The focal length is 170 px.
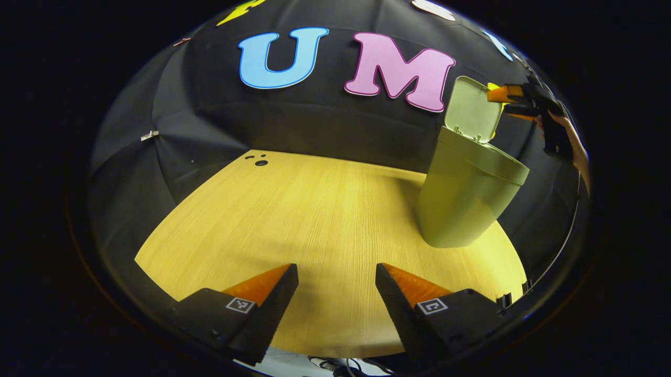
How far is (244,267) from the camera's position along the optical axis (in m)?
0.26

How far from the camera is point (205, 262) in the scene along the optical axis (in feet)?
0.80

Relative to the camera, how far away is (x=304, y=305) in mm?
223

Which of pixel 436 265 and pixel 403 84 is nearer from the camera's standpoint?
pixel 436 265

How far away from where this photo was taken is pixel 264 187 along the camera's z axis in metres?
0.49

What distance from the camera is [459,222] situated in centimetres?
28.5

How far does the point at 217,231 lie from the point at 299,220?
212 mm

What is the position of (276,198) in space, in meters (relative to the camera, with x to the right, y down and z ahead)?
(-0.174, 0.013, 0.461)

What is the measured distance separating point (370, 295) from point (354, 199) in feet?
1.02

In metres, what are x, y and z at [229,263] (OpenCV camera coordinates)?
(-0.216, 0.159, 0.262)

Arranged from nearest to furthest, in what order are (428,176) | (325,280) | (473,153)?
(473,153)
(325,280)
(428,176)

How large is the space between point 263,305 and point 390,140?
641 millimetres

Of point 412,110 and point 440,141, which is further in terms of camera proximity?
point 412,110

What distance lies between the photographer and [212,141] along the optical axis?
1.875 ft

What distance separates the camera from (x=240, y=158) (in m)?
0.66

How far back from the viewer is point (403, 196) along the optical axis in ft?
1.77

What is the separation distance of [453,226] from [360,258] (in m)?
0.22

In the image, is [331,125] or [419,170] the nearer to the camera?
[331,125]

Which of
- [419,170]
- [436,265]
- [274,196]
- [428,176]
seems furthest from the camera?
[419,170]

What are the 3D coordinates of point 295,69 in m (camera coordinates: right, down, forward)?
(-0.133, -0.466, 0.393)

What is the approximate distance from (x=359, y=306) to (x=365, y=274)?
0.259 feet

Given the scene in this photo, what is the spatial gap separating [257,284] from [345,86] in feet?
1.96

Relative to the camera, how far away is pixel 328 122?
55.3 centimetres
